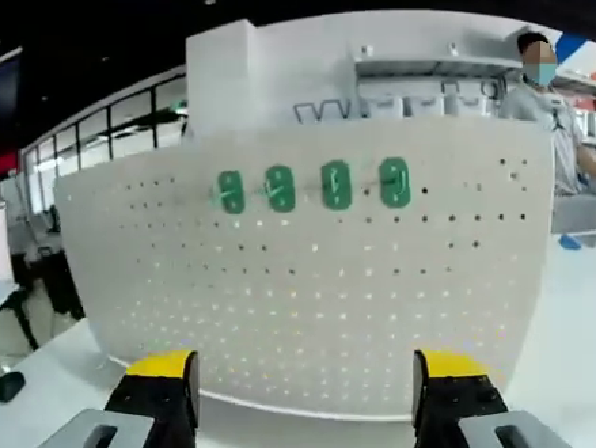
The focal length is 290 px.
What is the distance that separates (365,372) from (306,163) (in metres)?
0.245

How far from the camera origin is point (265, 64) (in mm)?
2604

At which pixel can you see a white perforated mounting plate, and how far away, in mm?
(327, 277), 280 mm

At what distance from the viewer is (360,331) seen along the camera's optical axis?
0.287m

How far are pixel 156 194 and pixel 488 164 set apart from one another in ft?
1.153

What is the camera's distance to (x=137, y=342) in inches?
15.89

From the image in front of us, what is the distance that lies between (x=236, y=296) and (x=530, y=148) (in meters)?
0.345

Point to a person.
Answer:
[541,120]

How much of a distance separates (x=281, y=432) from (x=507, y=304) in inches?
12.66

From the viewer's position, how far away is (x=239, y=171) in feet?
0.905

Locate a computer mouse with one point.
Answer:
[8,386]

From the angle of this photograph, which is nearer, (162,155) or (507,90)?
(162,155)

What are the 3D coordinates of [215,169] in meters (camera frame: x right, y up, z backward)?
(-0.085, 0.056, -0.282)

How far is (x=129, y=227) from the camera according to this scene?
337mm

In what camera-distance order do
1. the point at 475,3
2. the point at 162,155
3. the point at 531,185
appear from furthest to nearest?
the point at 475,3 > the point at 162,155 > the point at 531,185

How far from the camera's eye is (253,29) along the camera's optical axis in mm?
2434

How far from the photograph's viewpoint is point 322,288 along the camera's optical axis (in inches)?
11.22

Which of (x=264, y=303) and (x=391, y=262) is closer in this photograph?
(x=391, y=262)

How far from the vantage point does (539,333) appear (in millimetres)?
386

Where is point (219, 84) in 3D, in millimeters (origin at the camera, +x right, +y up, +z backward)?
(-778, 1359, -2515)
